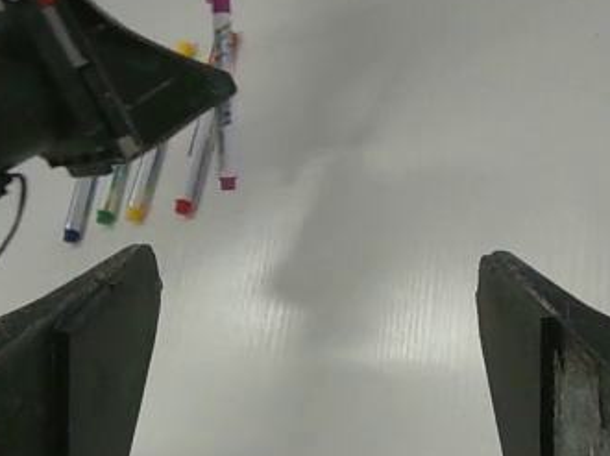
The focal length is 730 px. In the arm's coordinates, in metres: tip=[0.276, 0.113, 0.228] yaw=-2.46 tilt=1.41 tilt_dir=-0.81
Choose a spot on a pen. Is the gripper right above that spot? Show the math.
Pen: at (80, 200)
Where the gripper would land: (562, 431)
Error right in the picture ≈ -0.315 m
Error up in the picture ≈ 0.181 m
Picture right, in the arm's axes = (cos(yaw), sin(yaw)) = (cos(-2.46), sin(-2.46)) = (-0.777, -0.630)
Picture up, in the arm's axes = (-sin(yaw), cos(yaw)) = (0.630, -0.777)
Move = error right * picture right + error up * picture up = -0.315 * (-0.777, -0.630) + 0.181 * (0.630, -0.777) = (0.359, 0.058) m
New position = tip + move = (0.276, 0.113) + (0.359, 0.058) = (0.635, 0.171) m
Distance to move = sqrt(0.359^2 + 0.058^2) = 0.364 m
Lined up (within 0.02 m)? 0.364 >= 0.02, so no
